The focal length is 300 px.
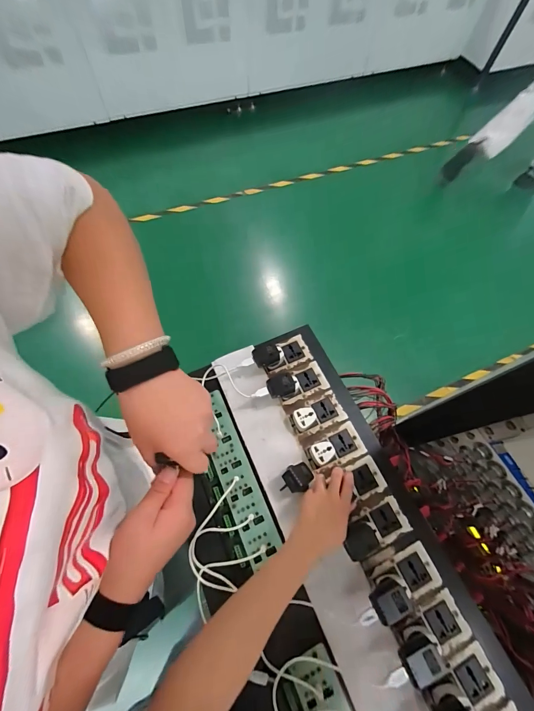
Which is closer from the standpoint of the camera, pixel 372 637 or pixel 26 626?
pixel 26 626

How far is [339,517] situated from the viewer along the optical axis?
0.445 metres

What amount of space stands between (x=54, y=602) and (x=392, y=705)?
48.9cm

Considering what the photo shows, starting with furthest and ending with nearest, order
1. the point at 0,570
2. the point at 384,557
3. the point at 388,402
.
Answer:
the point at 388,402
the point at 384,557
the point at 0,570

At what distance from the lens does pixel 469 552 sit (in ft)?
1.850

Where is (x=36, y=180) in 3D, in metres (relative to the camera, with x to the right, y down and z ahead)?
(-0.194, -0.147, 0.255)

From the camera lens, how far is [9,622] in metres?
0.173

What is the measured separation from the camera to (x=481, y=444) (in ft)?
1.697

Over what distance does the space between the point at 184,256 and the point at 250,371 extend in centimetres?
173.4

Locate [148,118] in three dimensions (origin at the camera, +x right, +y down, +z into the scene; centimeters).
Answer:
(-83.9, -167.5, 214.4)

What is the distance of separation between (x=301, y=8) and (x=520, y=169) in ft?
5.587

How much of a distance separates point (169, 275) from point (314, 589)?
2043mm

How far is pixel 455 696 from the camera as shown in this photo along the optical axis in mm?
404

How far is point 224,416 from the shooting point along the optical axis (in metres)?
0.600

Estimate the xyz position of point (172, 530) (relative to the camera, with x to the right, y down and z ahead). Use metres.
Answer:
(-0.092, 0.171, 0.296)

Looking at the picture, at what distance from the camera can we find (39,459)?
0.205 m

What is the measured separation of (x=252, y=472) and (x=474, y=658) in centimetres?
41.5

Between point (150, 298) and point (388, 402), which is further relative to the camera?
point (388, 402)

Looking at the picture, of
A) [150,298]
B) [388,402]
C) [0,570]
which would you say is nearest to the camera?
[0,570]

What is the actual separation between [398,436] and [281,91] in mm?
2607

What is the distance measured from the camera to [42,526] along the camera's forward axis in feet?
0.662

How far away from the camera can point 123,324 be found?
32.4 cm

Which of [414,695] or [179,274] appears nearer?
[414,695]
